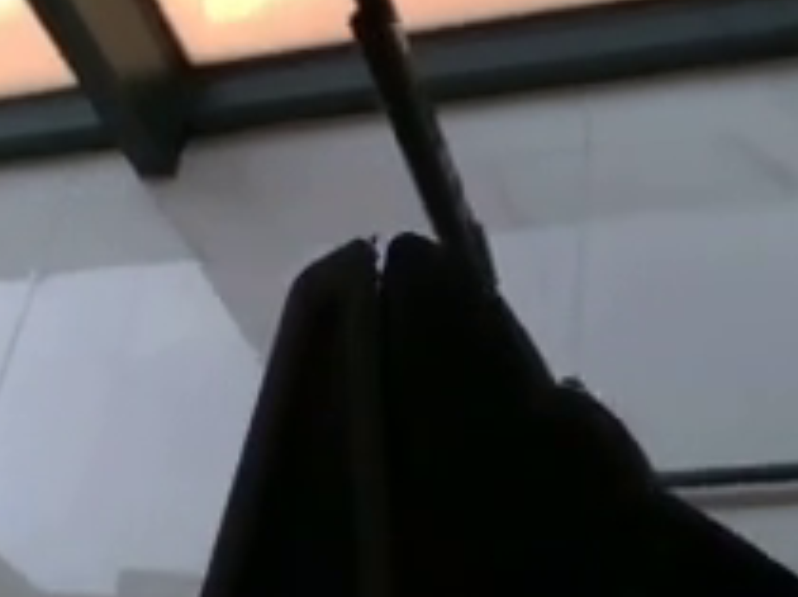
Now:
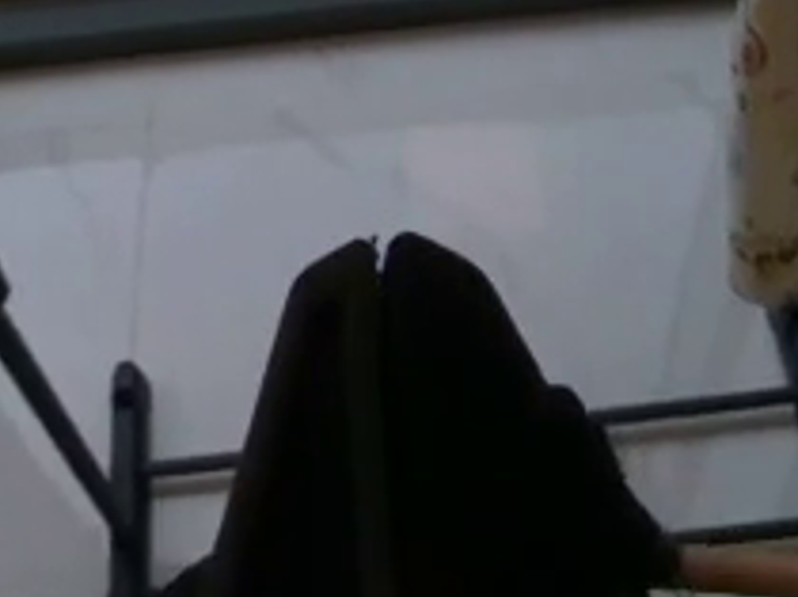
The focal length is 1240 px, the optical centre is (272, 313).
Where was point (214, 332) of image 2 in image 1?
[654, 353]
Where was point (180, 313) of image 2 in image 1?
[624, 337]
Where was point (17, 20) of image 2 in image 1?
[448, 58]
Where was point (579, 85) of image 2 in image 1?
out of view
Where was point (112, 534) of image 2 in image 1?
hidden
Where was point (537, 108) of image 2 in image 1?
out of view
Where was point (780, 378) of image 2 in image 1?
out of view
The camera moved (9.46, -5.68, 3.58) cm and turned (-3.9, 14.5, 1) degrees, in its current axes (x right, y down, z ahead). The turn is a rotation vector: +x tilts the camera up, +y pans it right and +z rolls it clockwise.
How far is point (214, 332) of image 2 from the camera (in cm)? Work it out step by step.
In image 1: (654, 353)
Lens distortion: small
Corrected for the turn = (654, 353) rotated by (3.9, -14.5, -1) degrees = (329, 265)
Shift in x = 329 - 214 = 115 px
Pixels from centre = 329 - 272 = 57 px
Depth = (focal length * move right - pixels from centre * move ahead) / shift = (1240 * 9.46 - 57 * 3.58) / 115 = (11730.4 - 204.06) / 115 = 11526.34 / 115 = 100.2 cm
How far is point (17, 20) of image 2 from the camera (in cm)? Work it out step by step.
In image 1: (448, 58)
Lens distortion: small
Corrected for the turn = (448, 58) rotated by (3.9, -14.5, -1) degrees = (127, -31)
Shift in x = 127 - 17 = 110 px
Pixels from centre = 127 - 272 = -145 px
Depth = (focal length * move right - pixels from centre * move ahead) / shift = (1240 * 9.46 - (-145) * 3.58) / 110 = (11730.4 - (-519.1)) / 110 = 12249.5 / 110 = 111.4 cm
